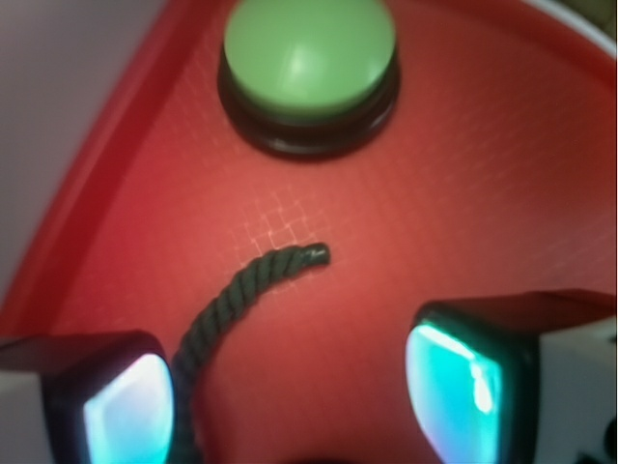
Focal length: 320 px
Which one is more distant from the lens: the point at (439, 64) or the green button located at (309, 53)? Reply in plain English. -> The point at (439, 64) is more distant.
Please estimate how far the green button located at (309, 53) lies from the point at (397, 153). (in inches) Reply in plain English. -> Looks like 2.4 inches.
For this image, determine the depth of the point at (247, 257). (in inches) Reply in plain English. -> It's 5.7 inches away.
